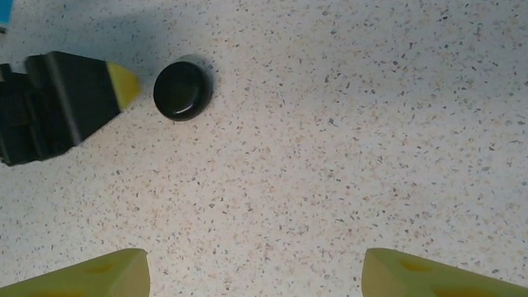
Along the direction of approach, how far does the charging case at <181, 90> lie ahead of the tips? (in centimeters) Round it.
21

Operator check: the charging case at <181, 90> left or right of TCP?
left

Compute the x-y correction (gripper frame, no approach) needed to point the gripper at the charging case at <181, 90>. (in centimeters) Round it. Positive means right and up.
(-6, -3)

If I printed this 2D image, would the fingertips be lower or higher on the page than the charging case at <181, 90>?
lower

